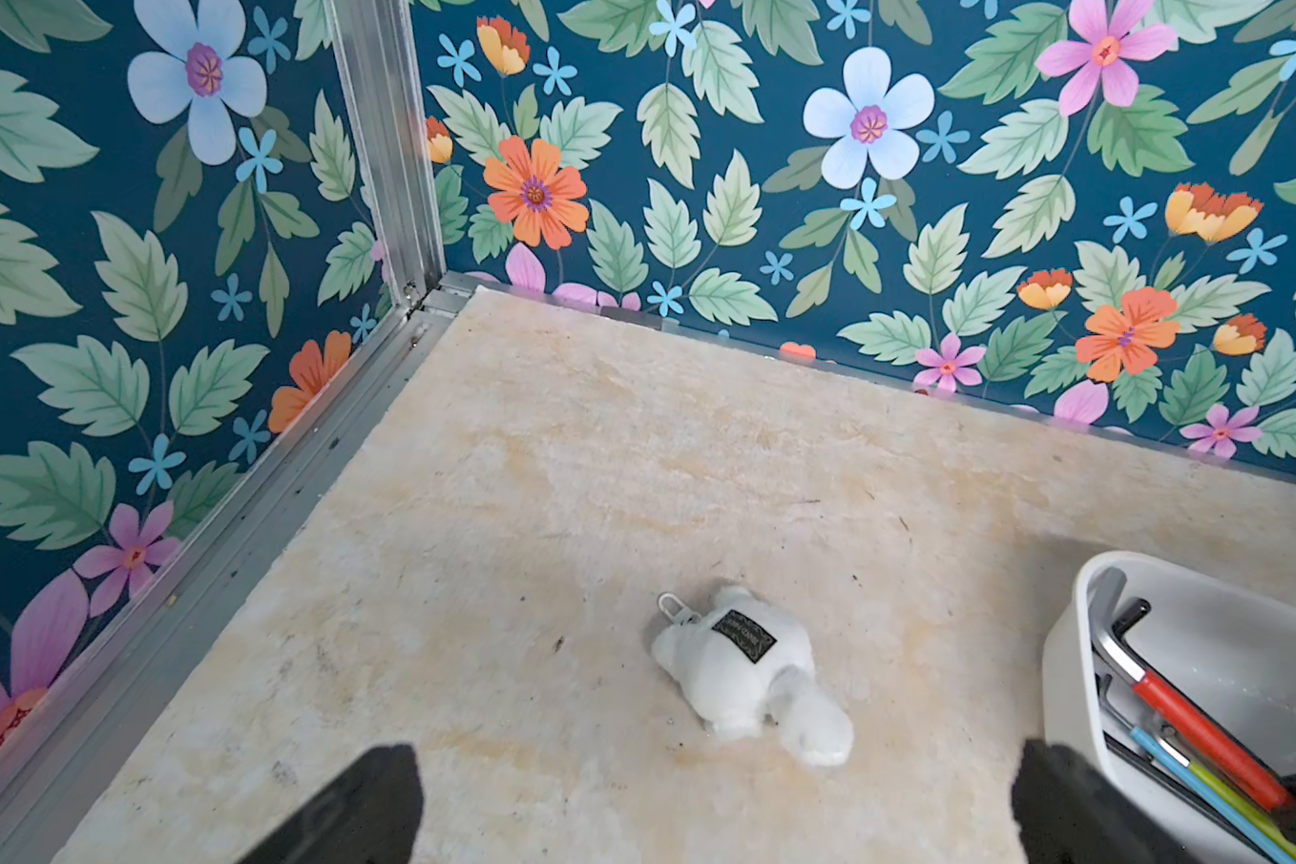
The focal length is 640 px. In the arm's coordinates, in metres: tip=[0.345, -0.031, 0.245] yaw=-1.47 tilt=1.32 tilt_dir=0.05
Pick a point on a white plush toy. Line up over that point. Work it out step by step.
White plush toy: at (742, 670)
Spot straight below the gripper: below the image
Error right in the image: about 0.037 m
Error up in the image: about 0.115 m
Image right, in the arm's axes = (cos(yaw), sin(yaw)) = (cos(-1.47), sin(-1.47)) = (0.101, -0.995)
Image up, in the arm's axes = (-sin(yaw), cos(yaw)) = (0.995, 0.101)
Move = error right * image right + error up * image up = 0.037 * (0.101, -0.995) + 0.115 * (0.995, 0.101) = (0.118, -0.025) m
New position = tip + move = (0.345, -0.031) + (0.118, -0.025) = (0.463, -0.056) m
Length of the move = sqrt(0.118^2 + (-0.025)^2) = 0.121 m
Lined up before moving (within 0.02 m)? 0.121 >= 0.02, so no
